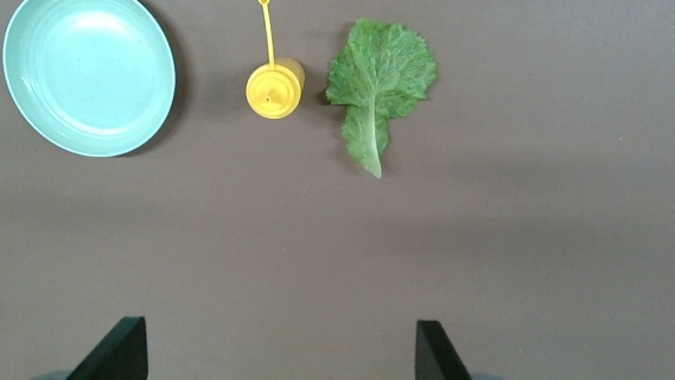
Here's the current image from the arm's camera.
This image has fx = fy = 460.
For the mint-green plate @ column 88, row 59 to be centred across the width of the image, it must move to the right.
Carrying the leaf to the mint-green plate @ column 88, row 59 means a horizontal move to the left in the frame.
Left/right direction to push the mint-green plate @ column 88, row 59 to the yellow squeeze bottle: right.
